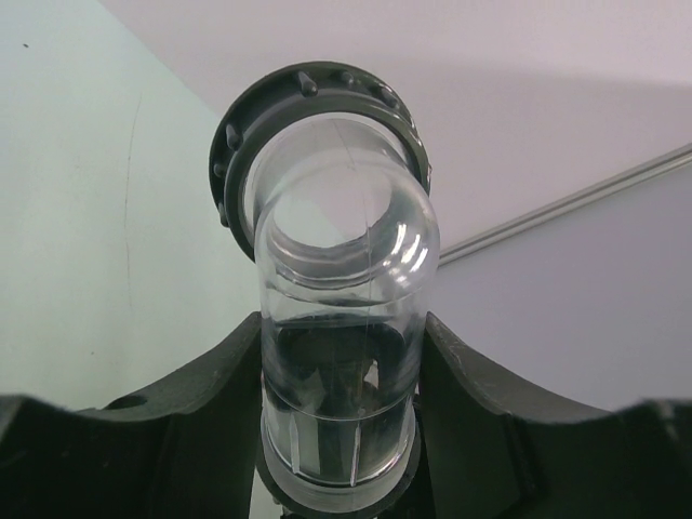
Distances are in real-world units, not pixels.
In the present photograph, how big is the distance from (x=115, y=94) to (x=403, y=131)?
1.195 feet

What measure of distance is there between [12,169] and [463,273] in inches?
33.87

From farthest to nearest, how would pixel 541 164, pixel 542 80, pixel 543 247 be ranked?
pixel 543 247 → pixel 541 164 → pixel 542 80

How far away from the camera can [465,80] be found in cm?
61.7

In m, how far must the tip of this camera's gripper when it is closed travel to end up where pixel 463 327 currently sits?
0.831

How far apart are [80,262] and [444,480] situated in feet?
0.949

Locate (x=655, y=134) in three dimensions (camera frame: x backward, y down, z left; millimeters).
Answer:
(-758, -232, -546)

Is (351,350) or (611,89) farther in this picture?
(611,89)

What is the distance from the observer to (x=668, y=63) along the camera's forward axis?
63.1cm

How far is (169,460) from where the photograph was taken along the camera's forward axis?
0.060 meters

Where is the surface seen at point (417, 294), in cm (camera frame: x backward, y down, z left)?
(-11.6, 0.8, -1.8)

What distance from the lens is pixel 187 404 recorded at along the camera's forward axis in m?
0.073

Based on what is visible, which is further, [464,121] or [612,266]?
[612,266]

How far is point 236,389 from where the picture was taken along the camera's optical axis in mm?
97

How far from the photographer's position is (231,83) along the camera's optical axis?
559mm

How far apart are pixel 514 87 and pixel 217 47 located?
16.84 inches

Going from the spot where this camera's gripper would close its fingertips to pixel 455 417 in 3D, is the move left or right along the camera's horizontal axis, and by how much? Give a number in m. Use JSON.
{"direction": "right", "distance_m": 0.026}

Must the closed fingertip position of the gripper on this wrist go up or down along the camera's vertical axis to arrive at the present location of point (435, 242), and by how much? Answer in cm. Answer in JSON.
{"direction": "up", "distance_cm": 2.3}

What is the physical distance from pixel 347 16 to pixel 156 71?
23.4 centimetres

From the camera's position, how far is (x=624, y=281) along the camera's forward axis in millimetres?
811

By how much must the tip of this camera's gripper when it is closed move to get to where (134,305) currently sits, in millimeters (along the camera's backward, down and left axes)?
(-173, 14, 165)

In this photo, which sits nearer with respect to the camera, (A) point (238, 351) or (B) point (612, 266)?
(A) point (238, 351)

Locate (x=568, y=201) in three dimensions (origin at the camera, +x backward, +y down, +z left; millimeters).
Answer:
(-901, -132, -461)

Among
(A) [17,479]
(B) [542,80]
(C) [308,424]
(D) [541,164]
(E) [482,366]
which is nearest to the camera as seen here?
(A) [17,479]

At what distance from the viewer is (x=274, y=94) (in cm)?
12.7

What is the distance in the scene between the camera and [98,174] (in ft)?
1.103

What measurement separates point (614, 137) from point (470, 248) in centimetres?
35.4
